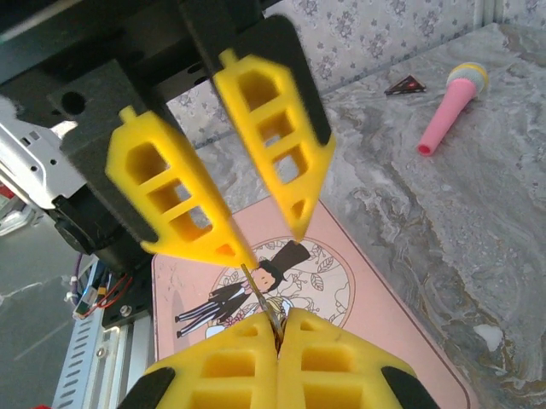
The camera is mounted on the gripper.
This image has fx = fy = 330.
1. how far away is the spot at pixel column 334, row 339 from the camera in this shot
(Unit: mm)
74 mm.
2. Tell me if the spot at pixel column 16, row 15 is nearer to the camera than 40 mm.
No.
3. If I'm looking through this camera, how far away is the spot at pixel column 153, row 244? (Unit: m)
0.102 m.
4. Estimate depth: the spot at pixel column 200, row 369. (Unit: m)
0.066 m.
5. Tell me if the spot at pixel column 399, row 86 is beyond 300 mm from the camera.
Yes.
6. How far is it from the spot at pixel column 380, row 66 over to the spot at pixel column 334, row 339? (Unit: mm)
757 mm.
